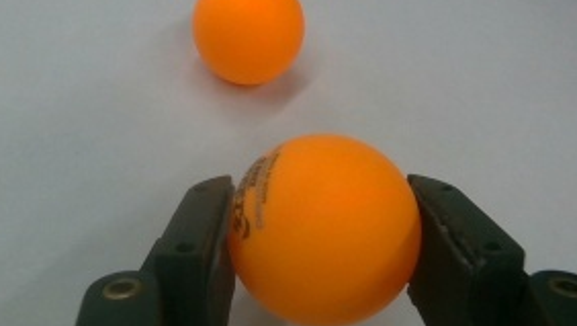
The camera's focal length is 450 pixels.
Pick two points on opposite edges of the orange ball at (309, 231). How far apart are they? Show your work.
True size: about 3.3 cm
Edges: (230, 231), (420, 231)
Size in the image = 420 - 230 = 190 px
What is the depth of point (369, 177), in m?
0.075
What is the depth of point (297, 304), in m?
0.073
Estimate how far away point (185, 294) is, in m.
0.070
